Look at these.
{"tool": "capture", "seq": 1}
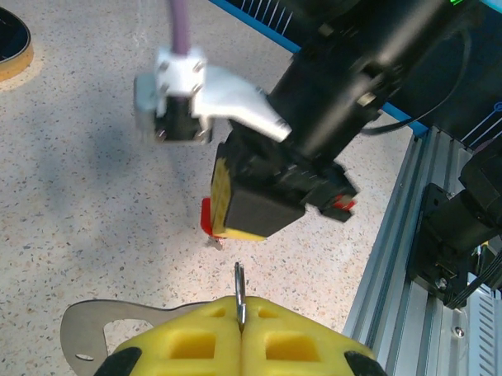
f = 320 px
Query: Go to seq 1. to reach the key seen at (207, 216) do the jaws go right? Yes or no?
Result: No
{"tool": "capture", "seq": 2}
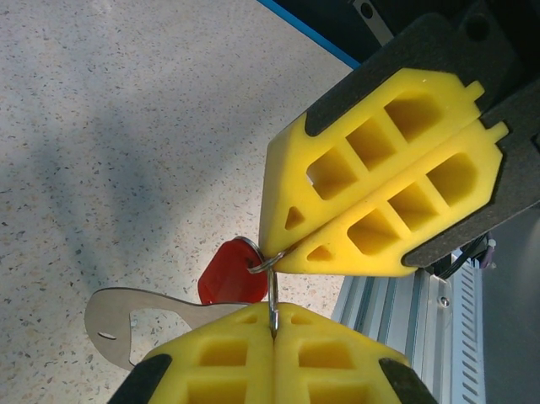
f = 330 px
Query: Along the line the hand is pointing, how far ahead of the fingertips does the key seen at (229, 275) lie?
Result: The key seen at (229, 275): 0.018 metres.
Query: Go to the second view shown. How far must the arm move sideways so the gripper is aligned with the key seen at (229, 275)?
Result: It comes to 0.015 metres to the left.
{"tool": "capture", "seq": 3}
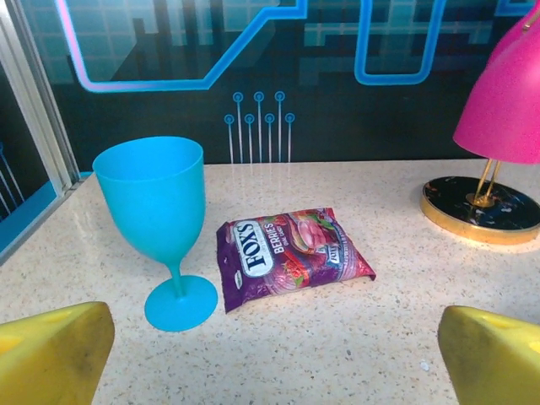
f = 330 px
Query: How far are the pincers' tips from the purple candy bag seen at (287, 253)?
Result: Distance is 0.270 metres.
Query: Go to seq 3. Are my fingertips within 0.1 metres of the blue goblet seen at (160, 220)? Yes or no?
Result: No
